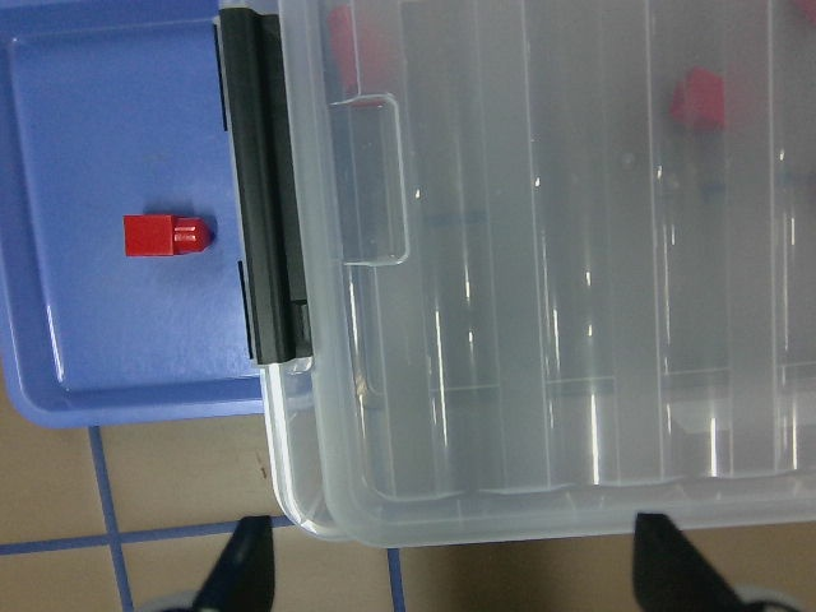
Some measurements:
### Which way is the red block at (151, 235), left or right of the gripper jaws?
left

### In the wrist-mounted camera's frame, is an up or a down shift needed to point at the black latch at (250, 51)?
up

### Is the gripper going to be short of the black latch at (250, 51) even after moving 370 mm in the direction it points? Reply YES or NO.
NO

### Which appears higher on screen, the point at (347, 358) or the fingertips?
the point at (347, 358)

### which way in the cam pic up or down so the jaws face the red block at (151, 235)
up

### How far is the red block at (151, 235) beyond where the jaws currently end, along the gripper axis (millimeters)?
298 mm

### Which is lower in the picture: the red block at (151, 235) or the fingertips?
the fingertips

